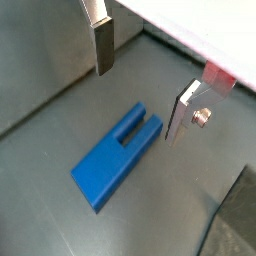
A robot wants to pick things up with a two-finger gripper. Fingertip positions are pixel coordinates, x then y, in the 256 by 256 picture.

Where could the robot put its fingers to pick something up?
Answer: [[102, 131], [142, 176]]

